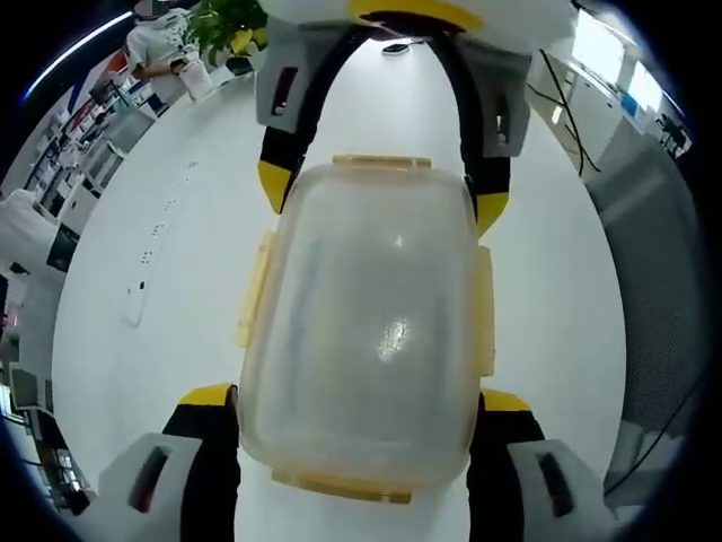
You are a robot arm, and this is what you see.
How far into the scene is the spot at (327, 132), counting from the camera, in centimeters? 26.4 centimeters
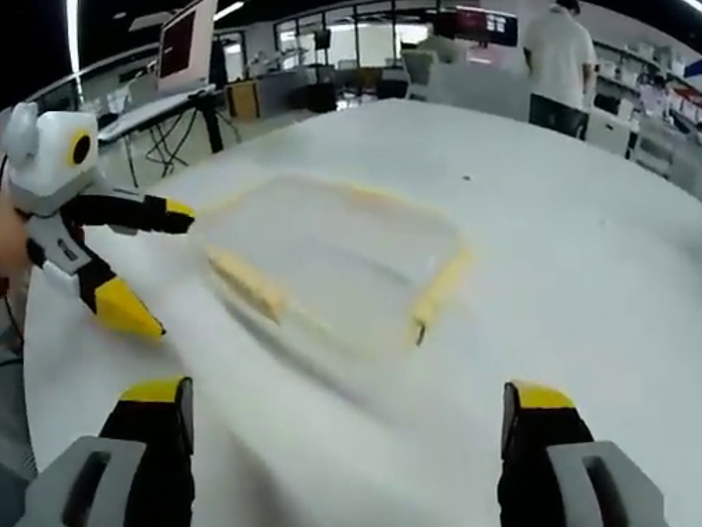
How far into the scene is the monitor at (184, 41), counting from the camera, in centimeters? 47.6 centimeters
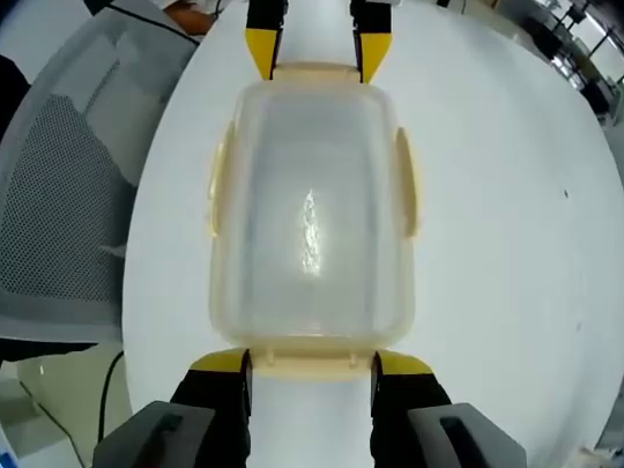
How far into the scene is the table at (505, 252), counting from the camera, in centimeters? 20.2 centimeters
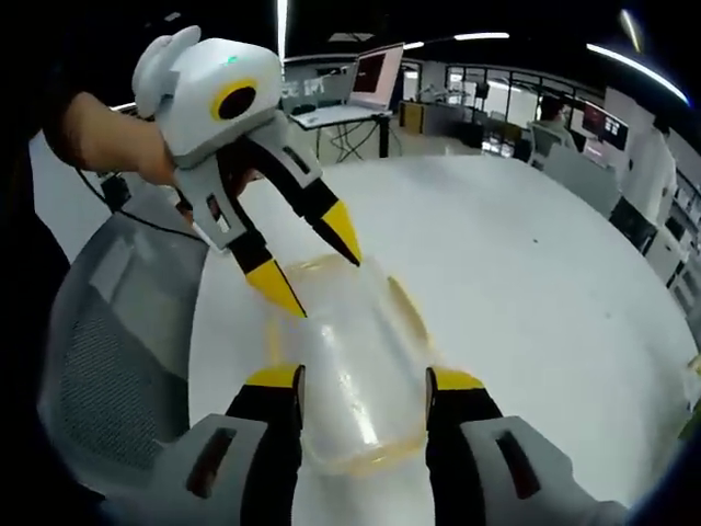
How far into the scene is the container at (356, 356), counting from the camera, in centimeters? 22.2 centimeters
